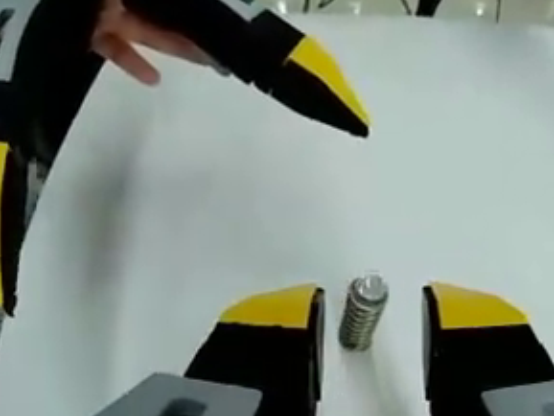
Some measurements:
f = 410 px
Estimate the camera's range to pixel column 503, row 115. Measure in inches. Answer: Pixel column 503, row 115 sits about 12.2 in away.
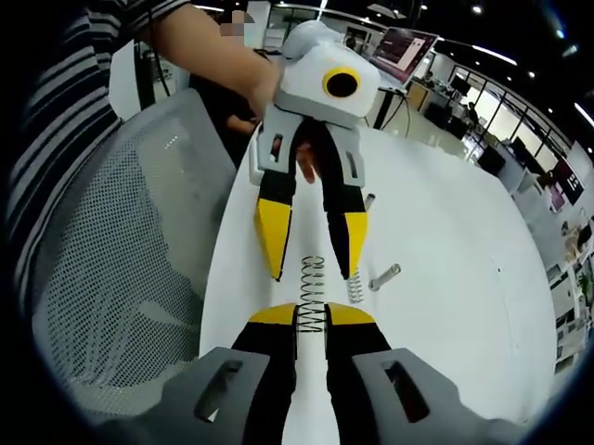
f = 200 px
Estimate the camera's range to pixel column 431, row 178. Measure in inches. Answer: Pixel column 431, row 178 sits about 17.3 in away.
